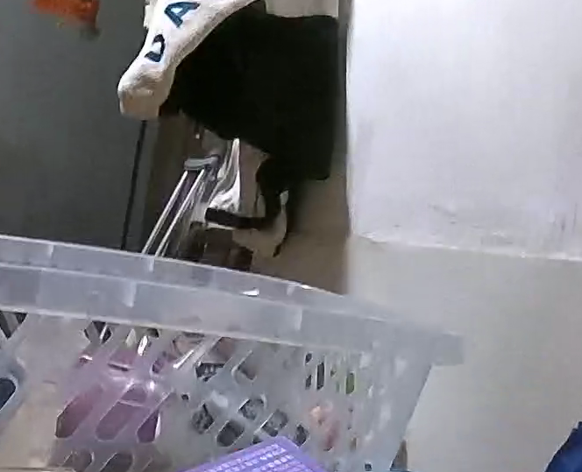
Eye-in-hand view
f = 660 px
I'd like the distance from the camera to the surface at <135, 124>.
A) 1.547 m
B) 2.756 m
B

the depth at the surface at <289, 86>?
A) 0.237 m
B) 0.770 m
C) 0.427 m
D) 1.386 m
D

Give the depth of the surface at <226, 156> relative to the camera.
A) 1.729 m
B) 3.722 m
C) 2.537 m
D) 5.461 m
A

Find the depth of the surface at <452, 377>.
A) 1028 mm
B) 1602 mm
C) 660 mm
A

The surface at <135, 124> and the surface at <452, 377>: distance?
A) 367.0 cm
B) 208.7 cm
B

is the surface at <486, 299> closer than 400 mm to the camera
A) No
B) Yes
A

